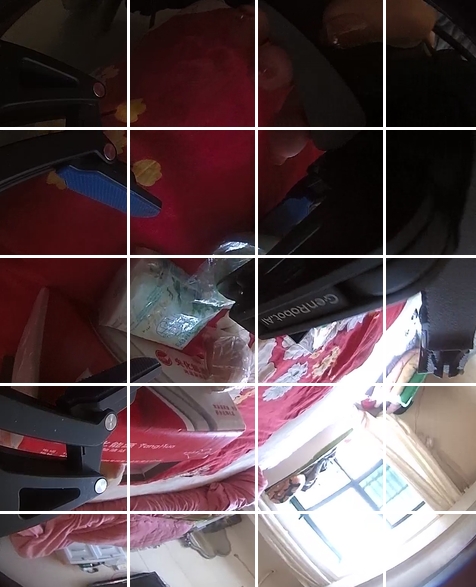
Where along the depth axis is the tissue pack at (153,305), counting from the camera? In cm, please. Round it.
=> 13 cm
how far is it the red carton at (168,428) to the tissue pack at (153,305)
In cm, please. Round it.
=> 7 cm
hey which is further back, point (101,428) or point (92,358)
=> Point (92,358)
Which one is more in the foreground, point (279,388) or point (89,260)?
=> Point (89,260)
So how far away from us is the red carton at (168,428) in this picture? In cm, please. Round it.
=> 12 cm
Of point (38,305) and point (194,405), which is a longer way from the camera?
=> Point (194,405)
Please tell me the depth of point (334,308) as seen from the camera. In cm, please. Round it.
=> 6 cm
